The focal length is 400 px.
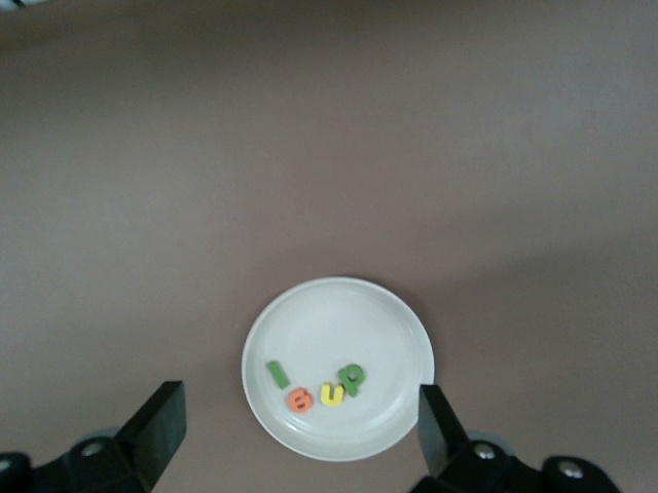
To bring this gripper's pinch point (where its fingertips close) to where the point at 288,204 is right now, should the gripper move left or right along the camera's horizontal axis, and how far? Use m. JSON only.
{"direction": "left", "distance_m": 0.034}

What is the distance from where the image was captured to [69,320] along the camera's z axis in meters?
0.432

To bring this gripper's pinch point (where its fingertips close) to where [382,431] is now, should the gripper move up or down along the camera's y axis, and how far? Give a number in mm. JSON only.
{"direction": "down", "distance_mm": 139}

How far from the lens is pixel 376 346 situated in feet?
1.395

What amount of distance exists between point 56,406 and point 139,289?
0.169 metres

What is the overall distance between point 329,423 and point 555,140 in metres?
0.384

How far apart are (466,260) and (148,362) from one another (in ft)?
1.190

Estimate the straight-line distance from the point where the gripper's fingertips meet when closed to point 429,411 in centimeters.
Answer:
5.6

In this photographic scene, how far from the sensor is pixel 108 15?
1.308 ft

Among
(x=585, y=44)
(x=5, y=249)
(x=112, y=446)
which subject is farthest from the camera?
(x=5, y=249)

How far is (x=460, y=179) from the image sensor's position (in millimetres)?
411

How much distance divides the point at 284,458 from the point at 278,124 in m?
0.368

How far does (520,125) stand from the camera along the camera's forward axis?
1.328 ft

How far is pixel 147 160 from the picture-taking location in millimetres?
413

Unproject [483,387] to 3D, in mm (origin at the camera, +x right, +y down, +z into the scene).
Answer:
(167, 154, 435)

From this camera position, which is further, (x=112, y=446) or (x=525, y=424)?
(x=525, y=424)

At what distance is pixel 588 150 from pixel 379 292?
261 mm

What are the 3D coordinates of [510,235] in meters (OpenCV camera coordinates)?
(0.188, -0.013, 0.417)

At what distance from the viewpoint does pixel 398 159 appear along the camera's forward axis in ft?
1.344

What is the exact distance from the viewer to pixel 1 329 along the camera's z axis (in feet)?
1.425

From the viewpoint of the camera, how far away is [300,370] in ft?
1.410

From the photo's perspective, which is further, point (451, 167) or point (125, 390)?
point (125, 390)

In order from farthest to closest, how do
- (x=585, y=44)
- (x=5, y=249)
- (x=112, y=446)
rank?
(x=5, y=249)
(x=585, y=44)
(x=112, y=446)

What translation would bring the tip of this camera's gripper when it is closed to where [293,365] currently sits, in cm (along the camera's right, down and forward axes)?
(-3.0, 6.7, 26.5)

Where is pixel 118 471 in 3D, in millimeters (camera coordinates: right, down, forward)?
(-53, 56, 98)

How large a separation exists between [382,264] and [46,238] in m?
0.361

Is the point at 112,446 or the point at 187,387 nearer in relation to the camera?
the point at 112,446
